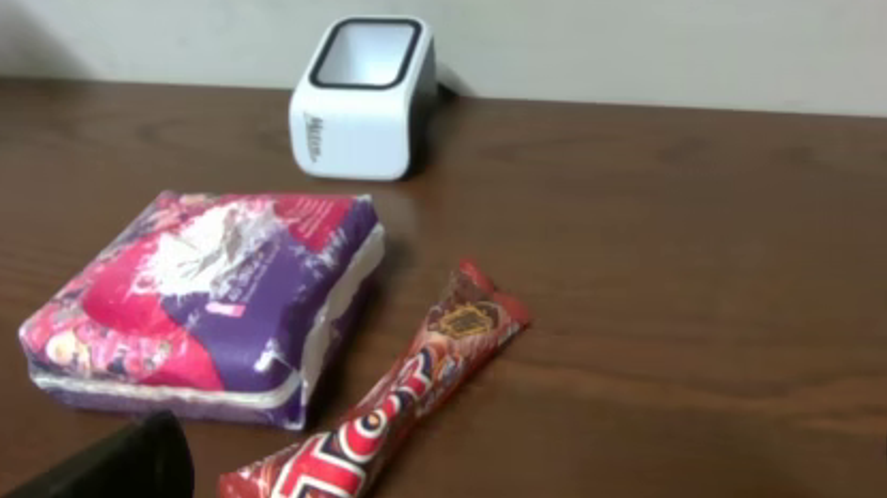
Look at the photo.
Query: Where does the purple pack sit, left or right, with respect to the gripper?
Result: left
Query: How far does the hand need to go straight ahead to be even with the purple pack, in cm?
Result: 16.8cm
